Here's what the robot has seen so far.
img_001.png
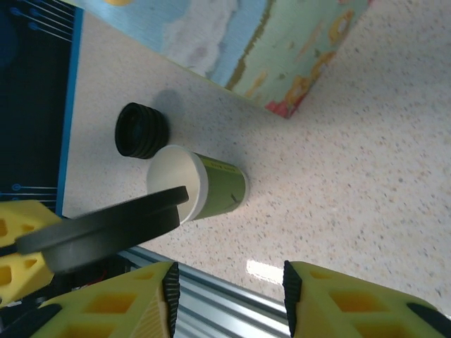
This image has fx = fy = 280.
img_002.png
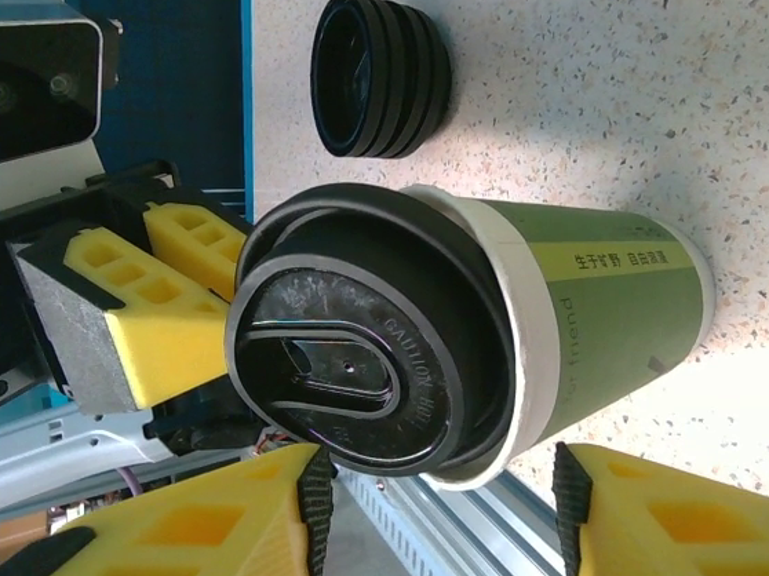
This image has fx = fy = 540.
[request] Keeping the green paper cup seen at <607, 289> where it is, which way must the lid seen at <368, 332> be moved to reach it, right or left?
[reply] right
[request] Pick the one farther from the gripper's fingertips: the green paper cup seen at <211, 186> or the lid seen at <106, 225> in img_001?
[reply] the green paper cup
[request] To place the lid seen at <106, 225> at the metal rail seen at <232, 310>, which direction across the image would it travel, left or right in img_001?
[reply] right
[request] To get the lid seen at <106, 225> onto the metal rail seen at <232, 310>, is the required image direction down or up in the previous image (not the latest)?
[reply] down
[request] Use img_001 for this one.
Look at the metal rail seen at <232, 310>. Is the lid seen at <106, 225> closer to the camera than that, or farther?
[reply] closer
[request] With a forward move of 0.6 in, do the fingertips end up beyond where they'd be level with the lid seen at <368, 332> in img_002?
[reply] no
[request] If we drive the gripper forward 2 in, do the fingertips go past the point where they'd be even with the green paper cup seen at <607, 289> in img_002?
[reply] no
